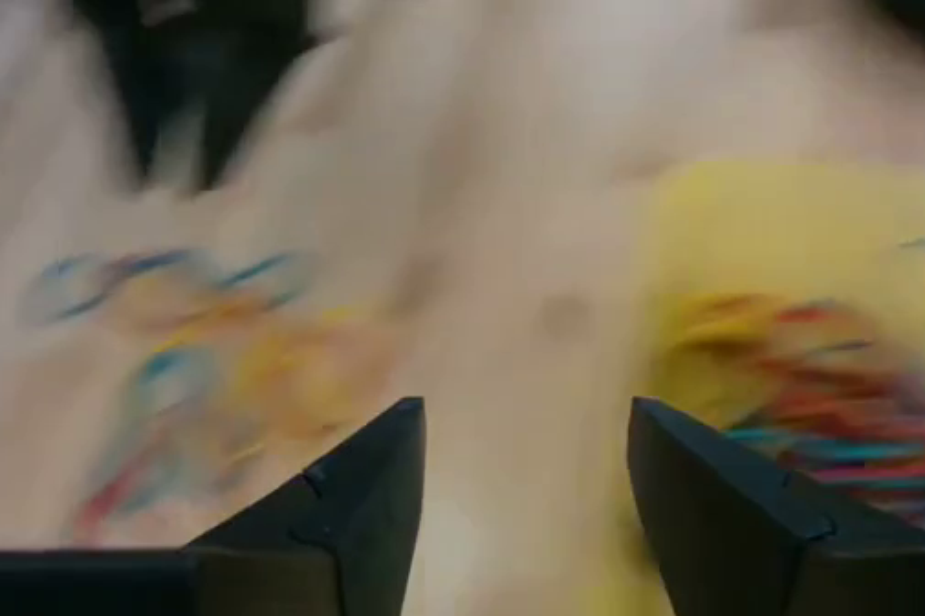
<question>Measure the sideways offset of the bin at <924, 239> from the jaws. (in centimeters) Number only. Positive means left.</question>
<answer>-17.1</answer>
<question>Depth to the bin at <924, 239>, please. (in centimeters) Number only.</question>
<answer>24.3</answer>
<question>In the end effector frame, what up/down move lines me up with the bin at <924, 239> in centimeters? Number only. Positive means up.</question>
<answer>0.4</answer>
